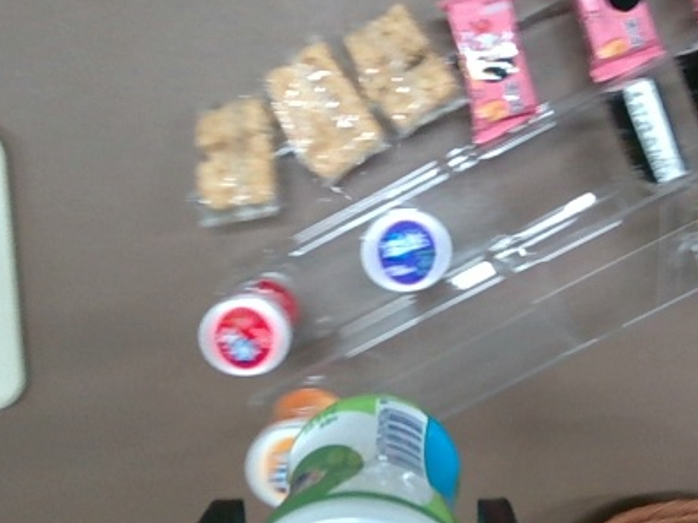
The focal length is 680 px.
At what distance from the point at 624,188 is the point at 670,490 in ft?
1.013

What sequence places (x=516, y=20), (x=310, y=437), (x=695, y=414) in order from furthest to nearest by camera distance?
(x=695, y=414), (x=516, y=20), (x=310, y=437)

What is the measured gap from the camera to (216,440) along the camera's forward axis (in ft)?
2.181

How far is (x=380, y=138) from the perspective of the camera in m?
0.566

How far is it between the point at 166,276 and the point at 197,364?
88mm

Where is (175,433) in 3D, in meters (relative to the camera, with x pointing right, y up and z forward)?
(-0.166, -0.167, 0.666)

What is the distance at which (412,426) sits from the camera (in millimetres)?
185

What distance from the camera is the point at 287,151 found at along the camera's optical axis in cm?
60.9

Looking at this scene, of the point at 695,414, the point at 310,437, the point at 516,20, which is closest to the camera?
the point at 310,437

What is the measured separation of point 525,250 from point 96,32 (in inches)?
16.76

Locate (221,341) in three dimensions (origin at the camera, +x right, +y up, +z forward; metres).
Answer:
(-0.086, -0.055, 0.474)

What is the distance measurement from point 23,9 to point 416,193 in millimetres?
375

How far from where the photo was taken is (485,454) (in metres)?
0.653

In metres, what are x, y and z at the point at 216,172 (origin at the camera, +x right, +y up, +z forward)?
(-0.108, 0.074, 0.580)

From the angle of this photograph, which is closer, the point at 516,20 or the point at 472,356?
the point at 516,20

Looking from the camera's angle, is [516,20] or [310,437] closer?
[310,437]

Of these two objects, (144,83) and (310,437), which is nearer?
(310,437)

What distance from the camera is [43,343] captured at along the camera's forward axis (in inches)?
26.00

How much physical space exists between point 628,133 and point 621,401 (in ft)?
0.934

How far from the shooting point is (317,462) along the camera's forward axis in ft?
0.543

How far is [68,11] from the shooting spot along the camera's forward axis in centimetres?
61.9

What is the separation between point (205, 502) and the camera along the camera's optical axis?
67.4 centimetres

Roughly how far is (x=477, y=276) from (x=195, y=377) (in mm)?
284
